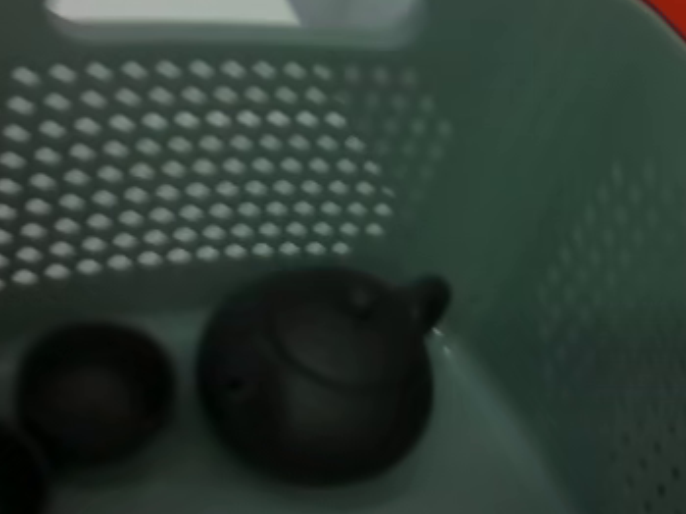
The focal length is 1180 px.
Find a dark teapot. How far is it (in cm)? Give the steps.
Location: (316, 365)
Edge pixels: (199, 364), (432, 386)
Apparent size = √((432 − 199)² + (386 − 364)²) = 234 px
True size ≈ 7.6 cm
Distance = focal length × true size ÷ apparent size = 1180 × 7.6 ÷ 234 = 38.3 cm
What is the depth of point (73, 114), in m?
0.339
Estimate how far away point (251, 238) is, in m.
0.405
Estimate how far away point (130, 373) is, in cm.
37.8
